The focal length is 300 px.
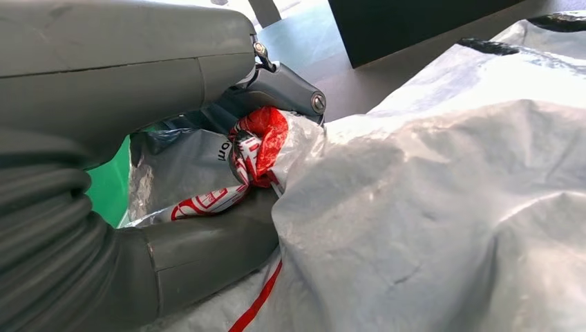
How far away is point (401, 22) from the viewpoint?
0.223 metres

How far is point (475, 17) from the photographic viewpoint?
8.62 inches

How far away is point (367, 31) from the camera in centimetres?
23.0

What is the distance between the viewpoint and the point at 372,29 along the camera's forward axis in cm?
22.8

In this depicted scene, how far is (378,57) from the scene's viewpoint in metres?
0.244

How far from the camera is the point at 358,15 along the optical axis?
0.729ft

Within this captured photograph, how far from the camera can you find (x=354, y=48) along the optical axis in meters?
0.240

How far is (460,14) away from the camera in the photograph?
21.8 centimetres
